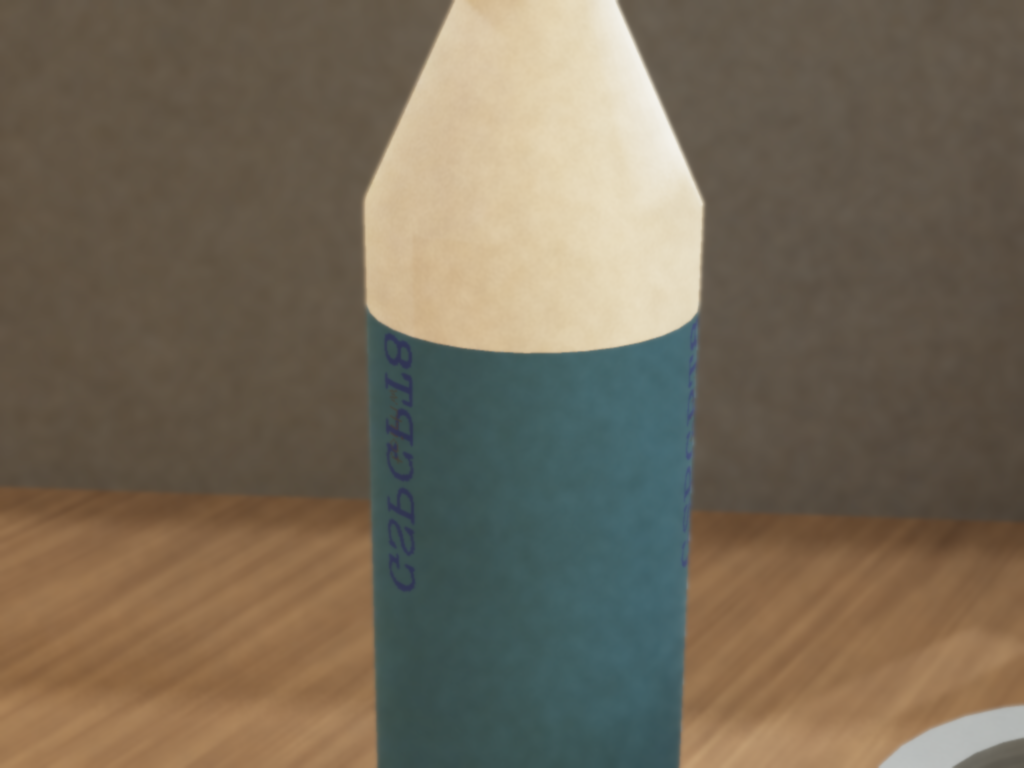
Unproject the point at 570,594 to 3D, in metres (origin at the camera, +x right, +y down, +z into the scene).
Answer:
(0.010, 0.037, 0.320)

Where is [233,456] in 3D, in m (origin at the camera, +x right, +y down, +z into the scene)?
(-0.081, 0.021, 0.525)

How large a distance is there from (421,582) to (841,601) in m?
0.173

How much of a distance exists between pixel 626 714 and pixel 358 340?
201 mm

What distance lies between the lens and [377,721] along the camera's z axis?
0.356 metres

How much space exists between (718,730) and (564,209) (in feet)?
0.511

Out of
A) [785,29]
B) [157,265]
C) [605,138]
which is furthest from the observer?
[157,265]

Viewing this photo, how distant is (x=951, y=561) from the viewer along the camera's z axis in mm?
489

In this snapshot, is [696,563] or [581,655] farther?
[696,563]

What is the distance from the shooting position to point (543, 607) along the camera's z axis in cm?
32.0

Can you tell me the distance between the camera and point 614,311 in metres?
0.305

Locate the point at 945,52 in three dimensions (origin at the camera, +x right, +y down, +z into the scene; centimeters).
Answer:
(11.3, -8.6, 47.0)

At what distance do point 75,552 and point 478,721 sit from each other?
0.198 metres

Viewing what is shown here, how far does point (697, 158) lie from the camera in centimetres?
48.5

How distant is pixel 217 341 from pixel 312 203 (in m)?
0.050

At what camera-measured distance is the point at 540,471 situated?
0.311 m

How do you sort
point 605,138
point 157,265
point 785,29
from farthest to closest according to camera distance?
point 157,265
point 785,29
point 605,138

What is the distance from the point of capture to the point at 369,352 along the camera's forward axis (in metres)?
0.329

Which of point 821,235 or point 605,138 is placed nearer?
point 605,138

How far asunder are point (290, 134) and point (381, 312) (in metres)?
0.185

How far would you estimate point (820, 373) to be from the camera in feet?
1.649

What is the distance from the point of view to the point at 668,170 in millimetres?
311
